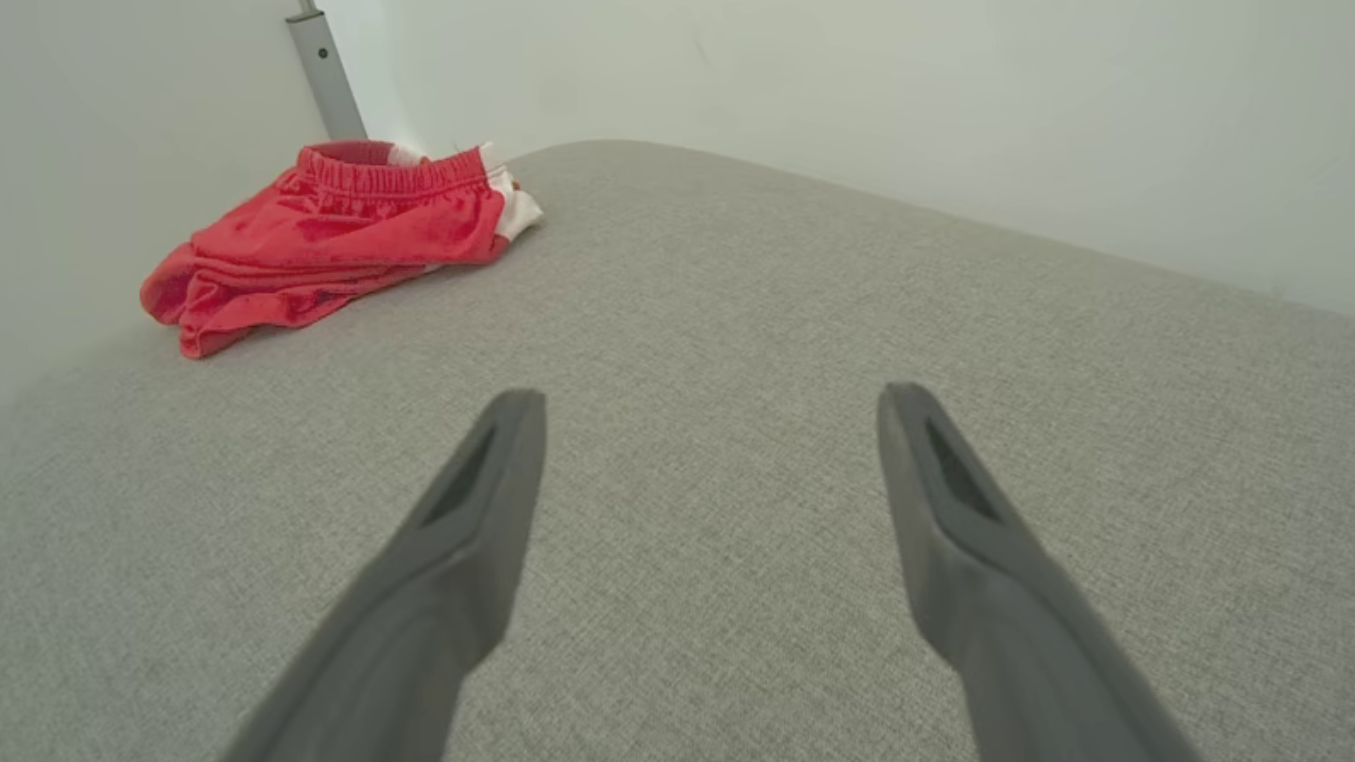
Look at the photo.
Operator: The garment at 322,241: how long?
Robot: close to 19.6 cm
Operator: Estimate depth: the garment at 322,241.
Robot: Looks like 40.6 cm.
